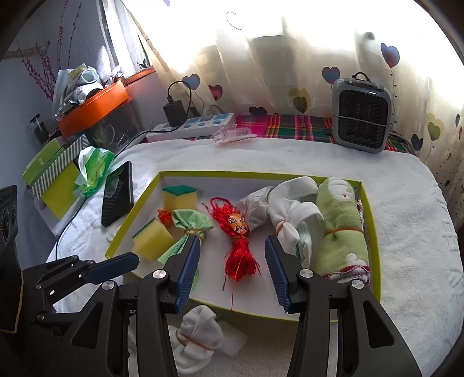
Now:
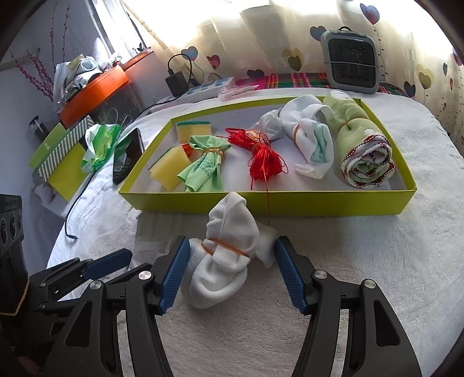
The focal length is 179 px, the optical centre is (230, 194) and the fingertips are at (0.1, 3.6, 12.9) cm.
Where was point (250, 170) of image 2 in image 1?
[226, 265]
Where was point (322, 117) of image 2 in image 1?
[310, 221]
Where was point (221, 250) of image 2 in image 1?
[191, 345]
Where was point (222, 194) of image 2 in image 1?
[195, 302]
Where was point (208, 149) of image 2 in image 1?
[189, 230]
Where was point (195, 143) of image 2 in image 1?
[178, 220]
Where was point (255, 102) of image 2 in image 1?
[246, 174]
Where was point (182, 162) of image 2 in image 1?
[163, 239]
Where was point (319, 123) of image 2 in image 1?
[303, 235]
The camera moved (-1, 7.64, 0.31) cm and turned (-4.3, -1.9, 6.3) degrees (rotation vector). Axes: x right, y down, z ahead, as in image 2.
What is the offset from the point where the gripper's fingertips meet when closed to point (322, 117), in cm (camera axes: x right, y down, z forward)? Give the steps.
Same point in image 1: (310, 221)
Lens distortion: too large to triangulate
Depth by eye ≈ 13.9 cm
Right of the camera ≈ 8.6 cm
Down from the camera ≈ -7.2 cm
From the fingertips = (right, down, depth) - fingertips = (8.6, -7.2, 13.9) - (0.1, 3.6, 12.9) = (8.5, -10.8, 1.0) cm
Between the fingers? no
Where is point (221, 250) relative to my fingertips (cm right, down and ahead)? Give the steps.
Same point in image 1: (191, 345)
Lens distortion: too large to triangulate
Depth by eye ≈ 10.5 cm
Right of the camera = (x - centre x) · depth / focal length = (221 - 230) · 10.5 / 179 = -0.5 cm
Down from the camera = (y - centre y) · depth / focal length = (250 - 194) · 10.5 / 179 = 3.3 cm
From the fingertips = (right, down, depth) - fingertips = (-0.5, 3.3, 10.5) - (0.1, 3.6, 12.9) = (-0.6, -0.3, -2.4) cm
Between the fingers? yes
